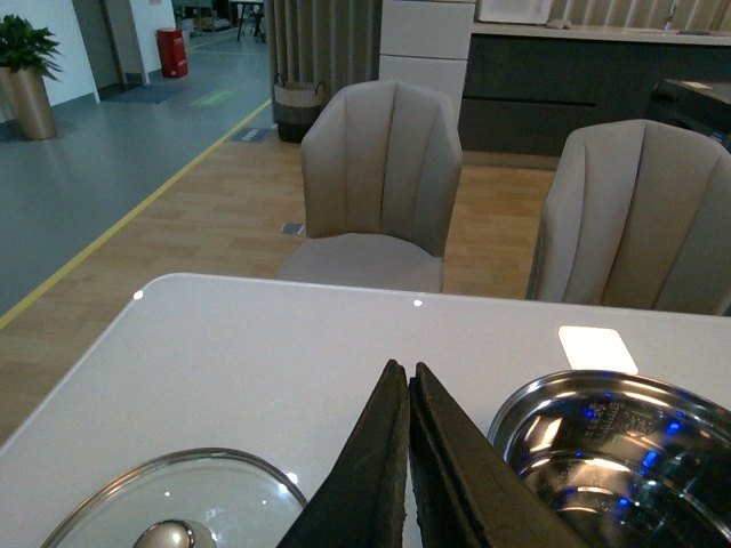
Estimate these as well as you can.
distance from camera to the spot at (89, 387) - 55.8 cm
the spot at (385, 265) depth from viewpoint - 138.1 cm
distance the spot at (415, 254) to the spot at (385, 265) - 12.1 cm
